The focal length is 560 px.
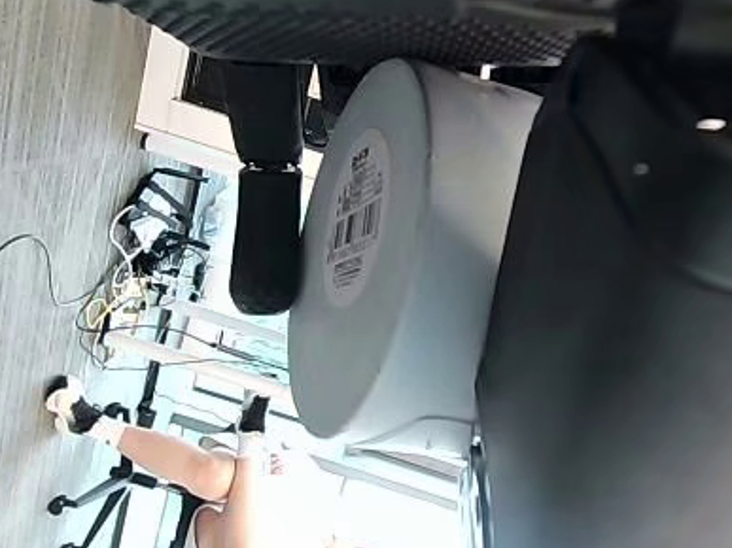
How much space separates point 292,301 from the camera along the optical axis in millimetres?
133

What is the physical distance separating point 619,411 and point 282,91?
4.04 inches

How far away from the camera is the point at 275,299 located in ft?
0.43

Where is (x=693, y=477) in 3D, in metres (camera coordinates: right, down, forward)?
(0.029, 0.018, 0.049)

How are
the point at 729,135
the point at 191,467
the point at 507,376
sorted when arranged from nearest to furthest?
the point at 729,135 < the point at 507,376 < the point at 191,467

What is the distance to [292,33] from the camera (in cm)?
8.8

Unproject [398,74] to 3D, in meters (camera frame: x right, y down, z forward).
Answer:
(0.005, -0.032, 0.089)

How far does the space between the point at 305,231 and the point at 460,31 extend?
0.216 feet

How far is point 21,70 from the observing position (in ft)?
4.02

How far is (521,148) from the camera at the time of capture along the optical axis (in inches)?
3.05

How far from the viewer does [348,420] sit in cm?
8.3

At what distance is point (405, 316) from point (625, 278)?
3.3cm

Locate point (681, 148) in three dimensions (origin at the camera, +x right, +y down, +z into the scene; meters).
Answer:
(0.023, -0.009, 0.039)

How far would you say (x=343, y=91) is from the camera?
4.81 inches

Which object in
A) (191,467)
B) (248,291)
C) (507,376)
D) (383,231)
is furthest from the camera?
(191,467)

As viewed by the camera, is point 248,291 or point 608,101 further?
point 248,291

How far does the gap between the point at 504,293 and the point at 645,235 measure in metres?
0.03

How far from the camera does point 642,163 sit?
1.66 inches

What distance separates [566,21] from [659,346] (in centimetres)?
4.0

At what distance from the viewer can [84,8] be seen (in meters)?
1.36

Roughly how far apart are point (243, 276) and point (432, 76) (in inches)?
2.80

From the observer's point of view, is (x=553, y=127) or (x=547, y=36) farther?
(x=547, y=36)

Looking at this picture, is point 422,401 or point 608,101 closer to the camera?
point 608,101
